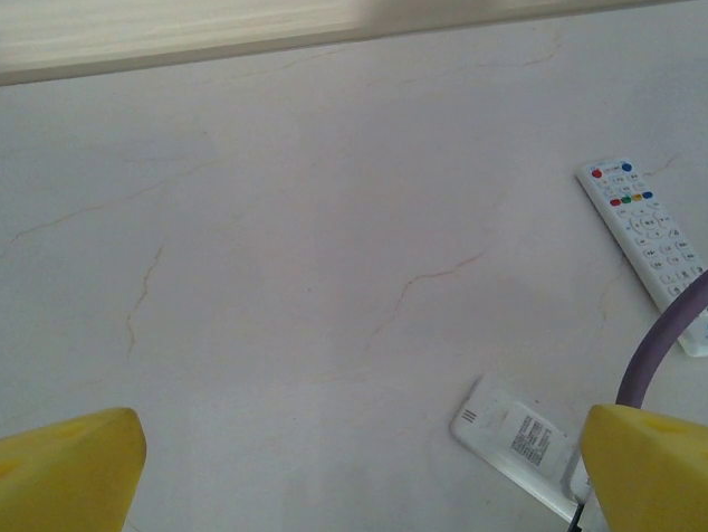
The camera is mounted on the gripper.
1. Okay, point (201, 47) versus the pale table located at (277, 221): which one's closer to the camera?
pale table located at (277, 221)
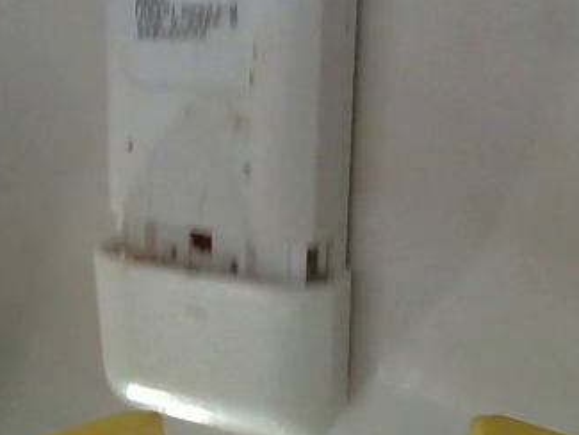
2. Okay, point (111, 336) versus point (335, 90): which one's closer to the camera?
point (335, 90)
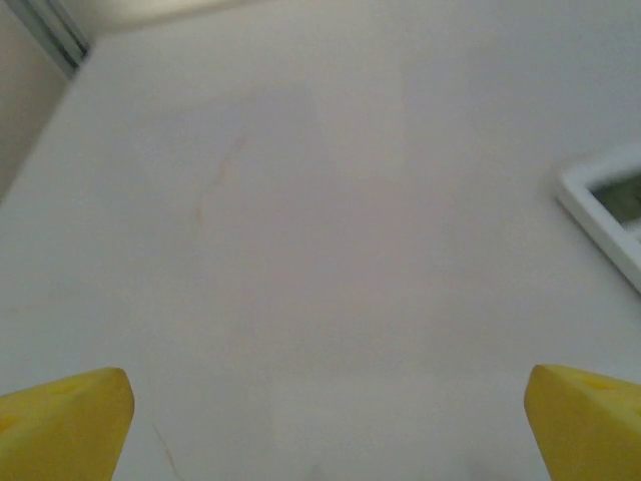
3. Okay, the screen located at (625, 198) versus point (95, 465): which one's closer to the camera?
point (95, 465)
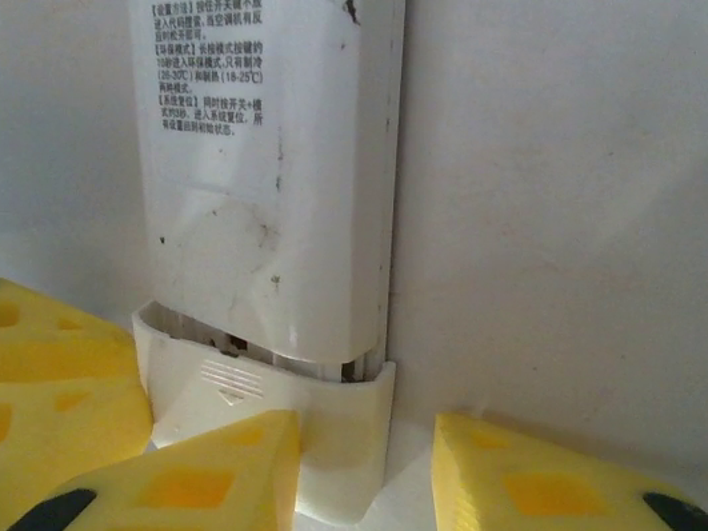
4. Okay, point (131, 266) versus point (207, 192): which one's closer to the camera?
point (207, 192)
